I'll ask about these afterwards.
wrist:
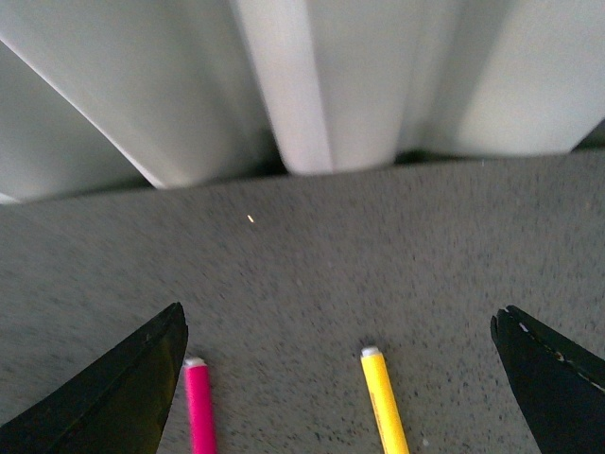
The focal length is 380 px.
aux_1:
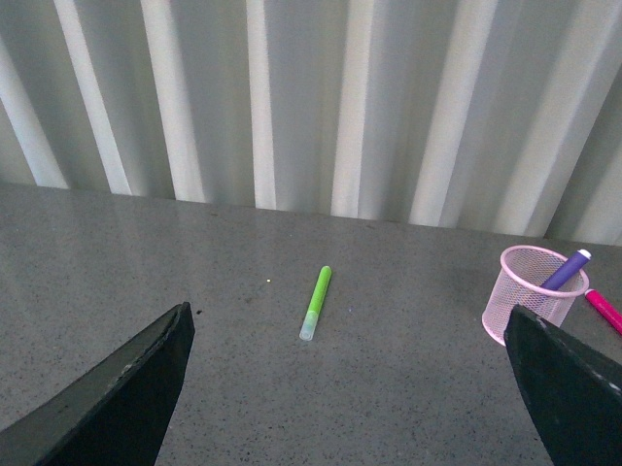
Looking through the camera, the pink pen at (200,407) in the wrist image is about 267 mm away.
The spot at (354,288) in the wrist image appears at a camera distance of 295 mm.
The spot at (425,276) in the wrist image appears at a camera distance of 291 mm.
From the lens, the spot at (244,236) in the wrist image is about 325 mm away.
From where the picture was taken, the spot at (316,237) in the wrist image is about 316 mm away.
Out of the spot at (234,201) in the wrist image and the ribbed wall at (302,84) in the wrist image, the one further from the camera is the spot at (234,201) in the wrist image.
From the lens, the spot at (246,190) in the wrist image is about 343 mm away.
